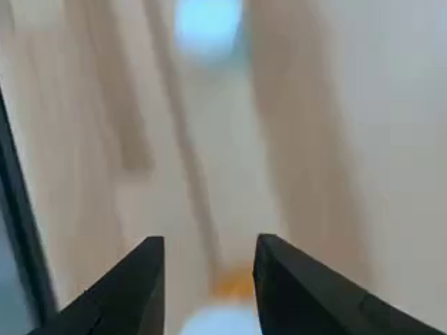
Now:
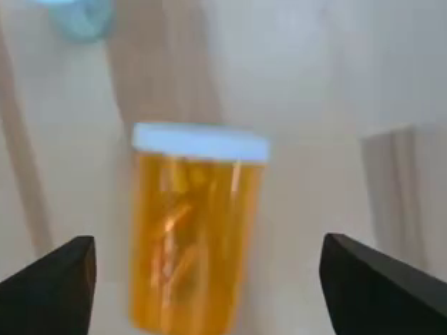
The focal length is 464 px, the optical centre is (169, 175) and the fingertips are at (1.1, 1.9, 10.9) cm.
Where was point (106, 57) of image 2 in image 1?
[249, 90]
